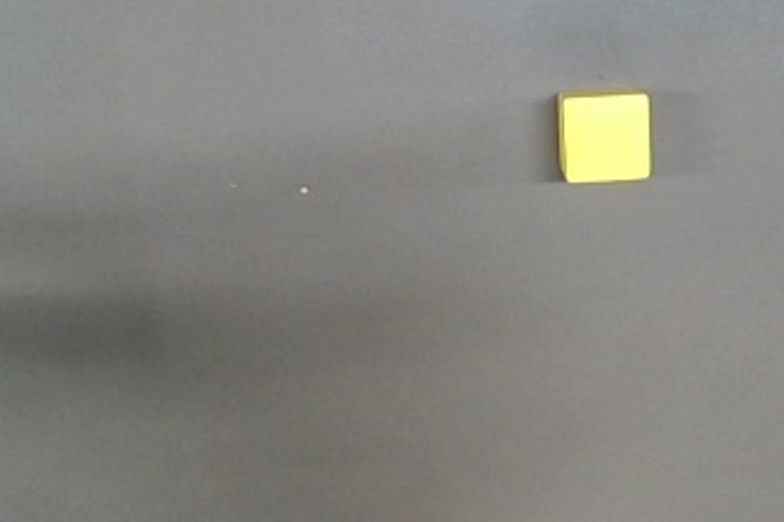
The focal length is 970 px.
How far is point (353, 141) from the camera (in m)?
0.609
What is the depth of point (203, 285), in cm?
62.9
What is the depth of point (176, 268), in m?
0.626
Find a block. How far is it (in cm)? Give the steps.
Pixel: (605, 138)
Endpoints: (558, 137), (652, 137)
Apparent size = 652 - 558 = 94 px
Actual size ≈ 5.5 cm
Distance = focal length × actual size / apparent size = 970 × 5.5 / 94 = 56.8 cm
